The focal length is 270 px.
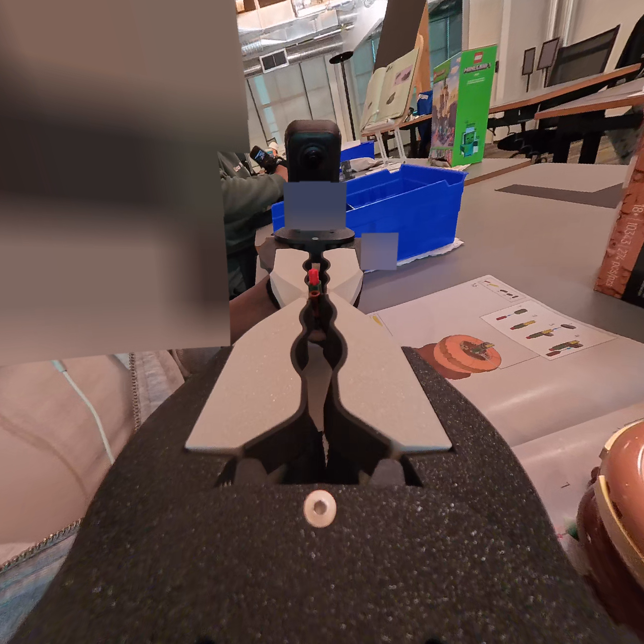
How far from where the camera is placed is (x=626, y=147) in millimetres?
1880

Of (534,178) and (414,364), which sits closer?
(414,364)

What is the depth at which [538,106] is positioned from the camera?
180.7 centimetres

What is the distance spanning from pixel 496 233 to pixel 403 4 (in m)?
1.031

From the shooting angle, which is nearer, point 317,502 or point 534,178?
point 317,502

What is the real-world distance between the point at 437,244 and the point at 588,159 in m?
2.323

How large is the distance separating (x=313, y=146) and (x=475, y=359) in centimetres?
22.6

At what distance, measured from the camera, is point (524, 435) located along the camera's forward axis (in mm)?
181

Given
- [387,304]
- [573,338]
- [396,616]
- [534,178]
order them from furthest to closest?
[534,178] → [387,304] → [573,338] → [396,616]

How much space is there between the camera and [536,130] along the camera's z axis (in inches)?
79.52

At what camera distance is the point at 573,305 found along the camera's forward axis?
0.873 ft

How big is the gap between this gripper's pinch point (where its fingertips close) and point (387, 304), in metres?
0.226

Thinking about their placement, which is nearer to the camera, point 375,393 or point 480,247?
point 375,393

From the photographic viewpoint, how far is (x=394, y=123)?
0.940 meters

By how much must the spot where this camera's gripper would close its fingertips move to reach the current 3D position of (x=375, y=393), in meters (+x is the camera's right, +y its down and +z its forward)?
(0.017, 0.031, -0.066)

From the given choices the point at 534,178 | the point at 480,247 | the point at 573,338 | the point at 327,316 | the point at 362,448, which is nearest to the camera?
the point at 362,448

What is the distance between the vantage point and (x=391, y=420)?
7.0cm

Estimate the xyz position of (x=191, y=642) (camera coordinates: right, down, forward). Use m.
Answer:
(-0.017, 0.043, 0.036)

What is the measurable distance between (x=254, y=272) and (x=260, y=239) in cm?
23.7

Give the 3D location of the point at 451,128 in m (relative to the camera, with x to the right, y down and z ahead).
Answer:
(0.379, -0.566, 0.793)

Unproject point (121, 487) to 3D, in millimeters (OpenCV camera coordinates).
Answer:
(-41, 34, 56)

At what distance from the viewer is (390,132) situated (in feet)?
11.869

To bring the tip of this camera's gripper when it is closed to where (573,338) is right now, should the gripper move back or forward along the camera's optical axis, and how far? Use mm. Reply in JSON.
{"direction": "forward", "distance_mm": 88}

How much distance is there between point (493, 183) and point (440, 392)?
771mm

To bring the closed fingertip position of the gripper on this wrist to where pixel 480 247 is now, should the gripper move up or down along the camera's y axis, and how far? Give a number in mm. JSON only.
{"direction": "up", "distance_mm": 102}

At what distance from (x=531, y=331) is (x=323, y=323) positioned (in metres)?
0.233

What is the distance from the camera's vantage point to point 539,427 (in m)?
0.183
